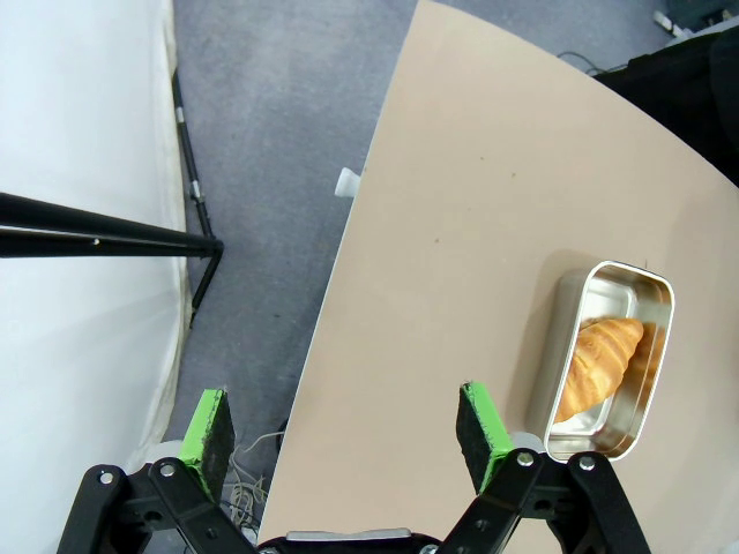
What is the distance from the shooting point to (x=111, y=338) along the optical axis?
73.7cm

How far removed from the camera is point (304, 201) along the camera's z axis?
1172 mm

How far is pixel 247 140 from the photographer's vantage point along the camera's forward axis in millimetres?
1139

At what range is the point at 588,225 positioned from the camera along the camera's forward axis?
369mm

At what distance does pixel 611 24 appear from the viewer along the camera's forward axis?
51.32 inches

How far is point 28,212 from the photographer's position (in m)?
0.24

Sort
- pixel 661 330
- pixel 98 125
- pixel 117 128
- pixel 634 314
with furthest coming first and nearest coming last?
pixel 117 128 → pixel 98 125 → pixel 634 314 → pixel 661 330

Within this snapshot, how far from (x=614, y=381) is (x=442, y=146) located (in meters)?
0.27

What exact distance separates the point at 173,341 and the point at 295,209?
20.17 inches

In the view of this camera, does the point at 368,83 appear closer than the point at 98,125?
No

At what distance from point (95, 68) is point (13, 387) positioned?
25.77 inches

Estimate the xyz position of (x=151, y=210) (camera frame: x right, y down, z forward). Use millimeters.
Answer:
(-565, -188, 976)

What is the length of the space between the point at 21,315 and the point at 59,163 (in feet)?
0.93

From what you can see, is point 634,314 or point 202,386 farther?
point 202,386

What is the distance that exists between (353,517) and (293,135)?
41.25 inches

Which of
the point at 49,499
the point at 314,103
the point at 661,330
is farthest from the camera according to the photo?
the point at 314,103

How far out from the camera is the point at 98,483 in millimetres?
81

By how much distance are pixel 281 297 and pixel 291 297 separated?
30 mm

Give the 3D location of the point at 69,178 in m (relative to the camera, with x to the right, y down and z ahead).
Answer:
(-0.548, -0.191, 0.610)

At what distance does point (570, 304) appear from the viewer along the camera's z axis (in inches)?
13.51

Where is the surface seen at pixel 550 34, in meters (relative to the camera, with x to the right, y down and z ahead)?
(0.674, -0.930, 1.269)

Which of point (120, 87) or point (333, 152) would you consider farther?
point (333, 152)

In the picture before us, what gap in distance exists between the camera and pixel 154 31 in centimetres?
96.9
